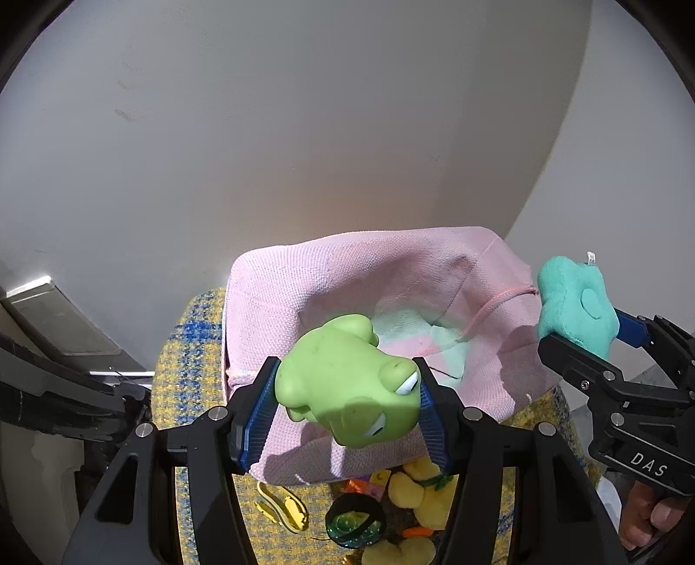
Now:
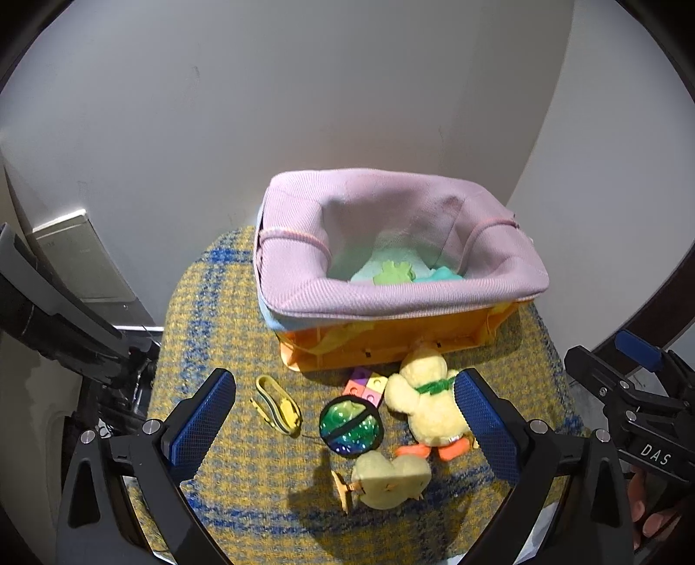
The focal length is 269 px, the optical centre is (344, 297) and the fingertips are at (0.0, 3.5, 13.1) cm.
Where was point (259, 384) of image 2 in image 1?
[260, 488]
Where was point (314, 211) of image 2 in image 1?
[289, 324]
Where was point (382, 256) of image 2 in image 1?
[377, 322]
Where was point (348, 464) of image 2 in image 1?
[358, 547]
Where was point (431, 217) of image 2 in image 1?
[435, 282]
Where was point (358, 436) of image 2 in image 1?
[364, 538]
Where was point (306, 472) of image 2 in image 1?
[319, 557]
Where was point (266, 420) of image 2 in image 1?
[273, 521]
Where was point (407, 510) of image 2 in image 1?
out of view
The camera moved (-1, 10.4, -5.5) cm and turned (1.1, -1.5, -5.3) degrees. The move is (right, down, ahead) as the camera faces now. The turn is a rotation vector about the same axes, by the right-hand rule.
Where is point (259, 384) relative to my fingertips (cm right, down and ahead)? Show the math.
Same point in image 1: (260, 488)
Lens distortion: too large to triangulate
Estimated depth ≈ 29.2 cm
Right of the camera ≈ -9.9 cm
Down from the camera ≈ 10.2 cm
Offset = (right, down, depth) - fingertips = (-9.9, 10.2, 29.2) - (0.0, 3.5, 13.1) = (-9.9, 6.7, 16.1) cm
Is that point where the fingertips would close? no
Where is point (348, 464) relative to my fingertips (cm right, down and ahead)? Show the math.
Same point in image 1: (358, 547)
Lens distortion: too large to triangulate
Estimated depth ≈ 25.3 cm
Right of the camera ≈ 0.4 cm
Down from the camera ≈ 18.2 cm
Offset = (right, down, depth) - fingertips = (0.4, 18.2, 25.3) - (0.0, 3.5, 13.1) = (0.4, 14.7, 12.2) cm
Is that point where the fingertips would close? no
